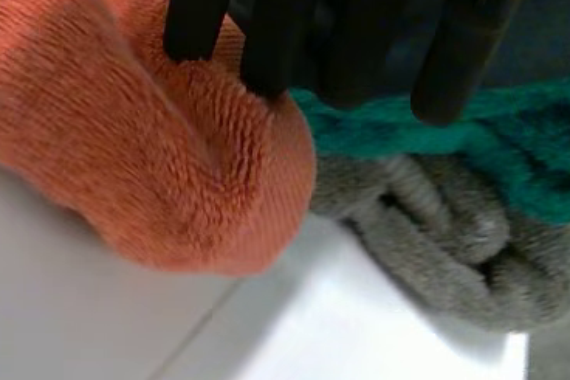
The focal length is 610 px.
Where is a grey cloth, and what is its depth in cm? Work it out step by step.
Pixel: (493, 267)
Edges: (412, 292), (479, 177)
Size in the image = √((479 − 412)² + (292 − 177)²) = 133 px
True size ≈ 5.1 cm
Depth = focal length × true size ÷ size in the image = 610 × 5.1 ÷ 133 = 23.4 cm
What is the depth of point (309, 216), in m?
0.23
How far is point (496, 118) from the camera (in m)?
0.21
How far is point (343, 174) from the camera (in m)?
0.24
